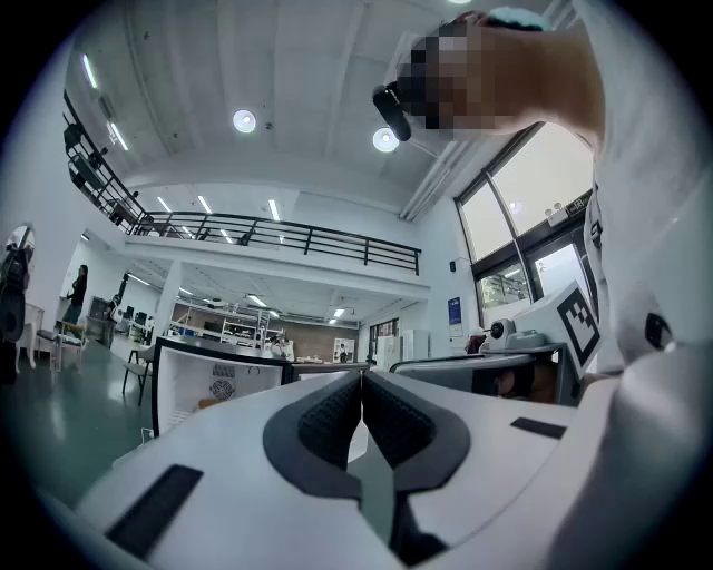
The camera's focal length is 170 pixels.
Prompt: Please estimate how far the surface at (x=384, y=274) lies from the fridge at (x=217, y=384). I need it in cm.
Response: The Euclidean distance from the surface at (x=384, y=274) to the fridge at (x=217, y=384) measures 299.0 centimeters.

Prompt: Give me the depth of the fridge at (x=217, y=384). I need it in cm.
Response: The camera sees the fridge at (x=217, y=384) at a depth of 48.5 centimeters.

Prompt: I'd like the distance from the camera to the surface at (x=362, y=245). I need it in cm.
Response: The camera is separated from the surface at (x=362, y=245) by 349.8 centimeters.

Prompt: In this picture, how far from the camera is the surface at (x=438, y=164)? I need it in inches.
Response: The distance from the camera to the surface at (x=438, y=164) is 105.2 inches.

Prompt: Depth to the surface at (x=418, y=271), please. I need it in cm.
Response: From the lens, the surface at (x=418, y=271) is about 365.0 centimeters away.

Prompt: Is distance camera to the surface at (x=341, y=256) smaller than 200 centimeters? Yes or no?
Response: No

